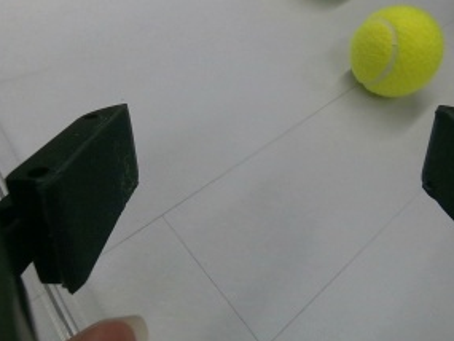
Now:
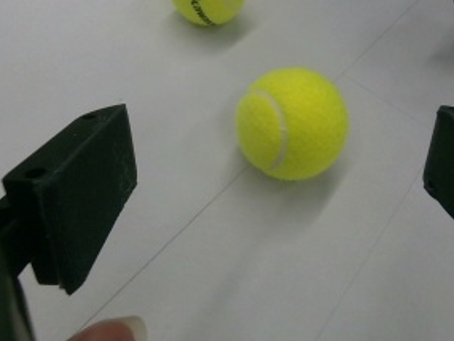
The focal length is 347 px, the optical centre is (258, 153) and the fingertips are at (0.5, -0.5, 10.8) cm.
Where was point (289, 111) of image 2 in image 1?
[400, 29]
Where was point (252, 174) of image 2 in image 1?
[355, 93]
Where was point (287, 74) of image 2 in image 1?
[399, 6]
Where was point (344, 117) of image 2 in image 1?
[442, 43]
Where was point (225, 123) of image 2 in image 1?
[334, 56]
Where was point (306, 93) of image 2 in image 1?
[415, 18]
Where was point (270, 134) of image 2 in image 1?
[383, 47]
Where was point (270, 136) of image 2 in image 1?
[382, 49]
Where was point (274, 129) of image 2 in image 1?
[387, 44]
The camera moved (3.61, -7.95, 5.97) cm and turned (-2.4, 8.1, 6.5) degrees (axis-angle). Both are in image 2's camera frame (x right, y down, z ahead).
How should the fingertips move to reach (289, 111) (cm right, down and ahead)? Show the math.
In image 1: (400, 29)
Lens distortion: small
With the camera's turn undone = (400, 29) rotated by (2.4, -8.1, -6.5) degrees = (332, 6)
Parallax in y = 6 - 111 = -105 px
Pixels from centre = 6 - 153 = -147 px
Depth = (focal length · move down - pixels from centre · move ahead) / parallax = (347 · (-7.95) - (-147) · 5.97) / (-105) = (-2758.65 - (-877.59)) / (-105) = -1881.06 / (-105) = 17.9 cm
Right of the camera = (x - centre x) · depth / focal length = (289 - 258) · 17.9 / 347 = 1.6 cm
Down from the camera = (y - centre y) · depth / focal length = (111 - 153) · 17.9 / 347 = -2.2 cm
Offset = (right, down, depth) - fingertips = (1.6, -2.2, 17.9) - (0.5, -0.5, 10.8) = (1.1, -1.7, 7.1) cm
Would closing now pinch that exact spot? no
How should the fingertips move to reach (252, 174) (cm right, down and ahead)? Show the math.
In image 1: (355, 93)
Lens distortion: small
With the camera's turn undone = (355, 93) rotated by (2.4, -8.1, -6.5) degrees = (296, 72)
Parallax in y = 72 - 174 = -102 px
Pixels from centre = 72 - 153 = -81 px
Depth = (focal length · move down - pixels from centre · move ahead) / parallax = (347 · (-7.95) - (-81) · 5.97) / (-102) = (-2758.65 - (-483.57)) / (-102) = -2275.08 / (-102) = 22.3 cm
Right of the camera = (x - centre x) · depth / focal length = (252 - 258) · 22.3 / 347 = -0.4 cm
Down from the camera = (y - centre y) · depth / focal length = (174 - 153) · 22.3 / 347 = 1.3 cm
Offset = (right, down, depth) - fingertips = (-0.4, 1.3, 22.3) - (0.5, -0.5, 10.8) = (-0.9, 1.8, 11.5) cm
Would closing now pinch that exact spot? no
